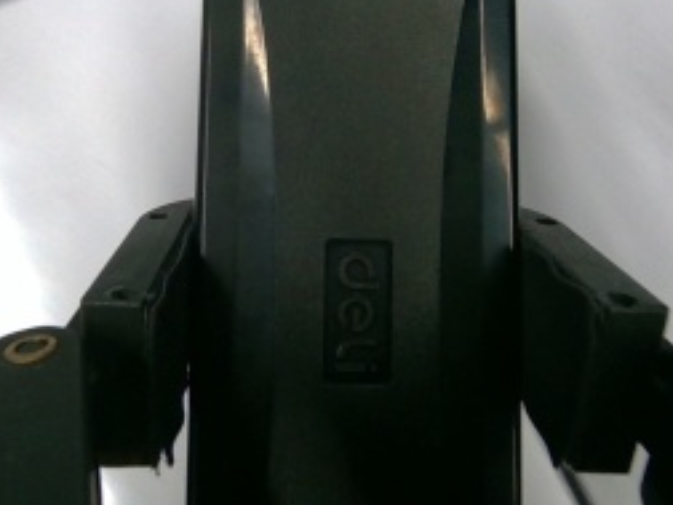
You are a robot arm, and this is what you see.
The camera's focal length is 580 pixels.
- Measure longest side of the small embossed logo. Tell me briefly.
- It's 1.8 centimetres long.
